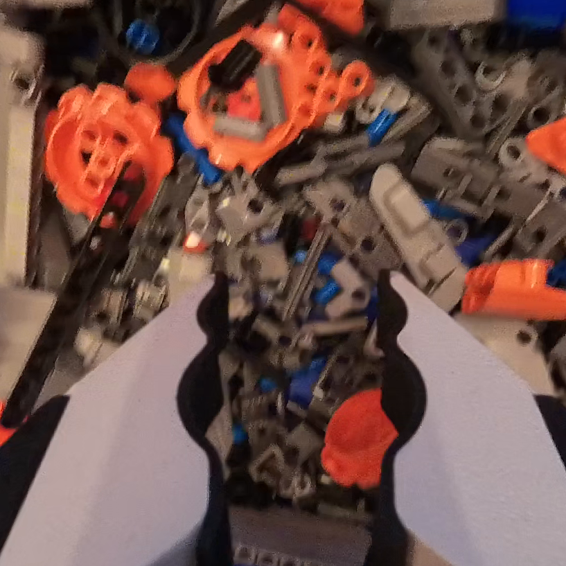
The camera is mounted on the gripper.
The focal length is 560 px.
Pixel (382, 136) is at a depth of 167 millimeters.
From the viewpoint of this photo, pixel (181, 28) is 167 millimeters away.
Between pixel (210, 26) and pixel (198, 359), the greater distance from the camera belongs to pixel (210, 26).
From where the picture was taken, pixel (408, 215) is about 170 millimeters away.
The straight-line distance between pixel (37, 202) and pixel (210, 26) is 74 millimeters.
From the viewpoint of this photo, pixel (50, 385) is 186 millimeters away.
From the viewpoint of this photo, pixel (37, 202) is 179 millimeters away.
